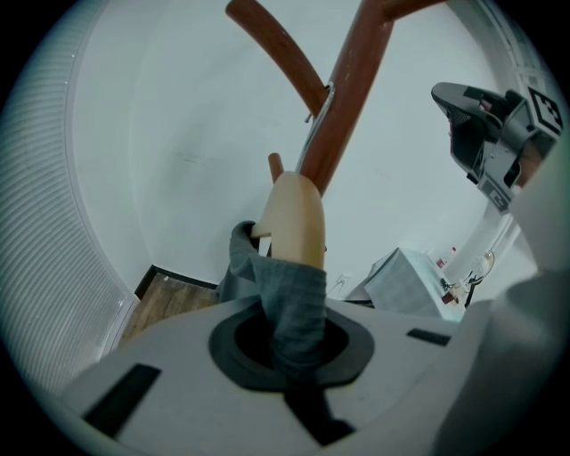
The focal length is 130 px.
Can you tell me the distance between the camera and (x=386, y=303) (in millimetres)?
764

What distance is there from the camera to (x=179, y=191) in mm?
469

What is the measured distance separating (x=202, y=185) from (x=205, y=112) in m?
0.27

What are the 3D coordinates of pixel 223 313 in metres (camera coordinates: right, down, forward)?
(-0.037, 0.051, 0.067)

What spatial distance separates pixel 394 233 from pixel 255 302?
880 mm

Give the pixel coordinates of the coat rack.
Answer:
(352, 107)

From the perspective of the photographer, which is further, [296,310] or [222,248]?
[222,248]

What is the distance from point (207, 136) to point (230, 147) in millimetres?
91

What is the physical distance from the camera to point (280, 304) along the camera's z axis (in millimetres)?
66

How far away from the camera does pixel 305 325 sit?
0.06 meters

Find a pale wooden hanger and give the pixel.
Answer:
(296, 223)

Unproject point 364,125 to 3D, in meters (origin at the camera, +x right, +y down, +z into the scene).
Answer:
(0.284, -0.371, 0.375)

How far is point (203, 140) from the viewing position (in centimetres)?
37.5

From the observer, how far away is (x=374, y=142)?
410 mm

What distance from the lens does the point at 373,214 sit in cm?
58.7

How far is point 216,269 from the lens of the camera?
0.73m

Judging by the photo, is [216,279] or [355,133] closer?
[355,133]

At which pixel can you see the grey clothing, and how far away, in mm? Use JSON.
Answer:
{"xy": [294, 293], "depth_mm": 66}

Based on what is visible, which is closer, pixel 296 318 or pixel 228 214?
pixel 296 318

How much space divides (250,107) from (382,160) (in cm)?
53.0
